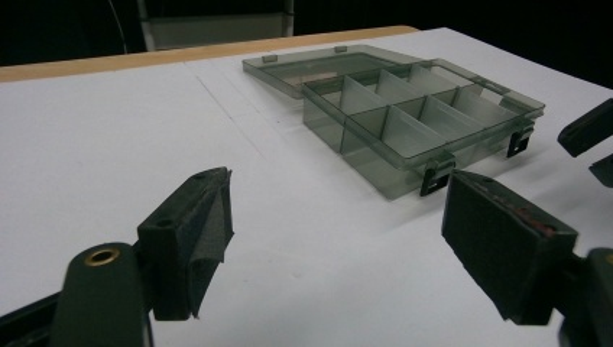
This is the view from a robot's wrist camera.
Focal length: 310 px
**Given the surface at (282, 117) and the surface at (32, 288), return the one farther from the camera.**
surface at (282, 117)

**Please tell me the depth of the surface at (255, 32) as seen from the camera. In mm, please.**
1685

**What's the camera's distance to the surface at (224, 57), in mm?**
425

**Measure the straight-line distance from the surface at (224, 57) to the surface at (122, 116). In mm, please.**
180

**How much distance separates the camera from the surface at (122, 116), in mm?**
292

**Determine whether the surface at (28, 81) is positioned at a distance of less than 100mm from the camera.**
no

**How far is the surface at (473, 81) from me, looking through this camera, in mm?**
345

